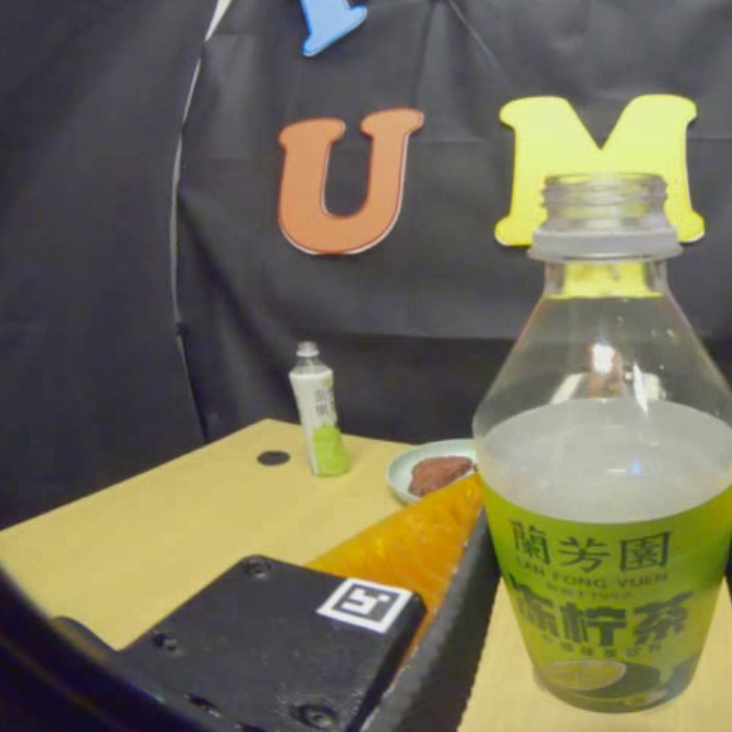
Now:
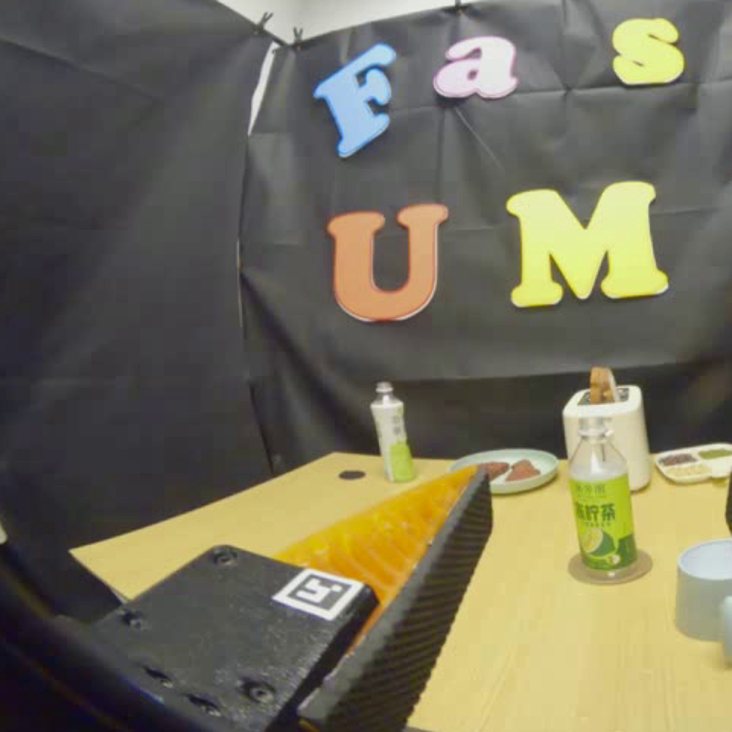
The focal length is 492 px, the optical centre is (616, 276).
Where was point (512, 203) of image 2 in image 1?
[507, 111]
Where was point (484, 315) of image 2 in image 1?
[458, 254]
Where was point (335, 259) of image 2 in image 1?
[283, 176]
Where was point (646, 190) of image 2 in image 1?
[684, 107]
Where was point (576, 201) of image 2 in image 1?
[590, 114]
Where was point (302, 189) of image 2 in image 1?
[257, 95]
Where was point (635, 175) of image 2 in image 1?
[671, 88]
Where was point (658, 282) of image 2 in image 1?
[691, 226]
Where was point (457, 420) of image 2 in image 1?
[413, 393]
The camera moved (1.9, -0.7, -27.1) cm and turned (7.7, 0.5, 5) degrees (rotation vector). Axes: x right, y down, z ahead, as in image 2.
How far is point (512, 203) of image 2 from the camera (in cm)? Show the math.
Same point in image 1: (507, 111)
Lens distortion: too large to triangulate
Depth ≈ 110.0 cm
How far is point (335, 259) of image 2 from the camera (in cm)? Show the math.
Same point in image 1: (283, 176)
Lens distortion: too large to triangulate
Depth ≈ 106.5 cm
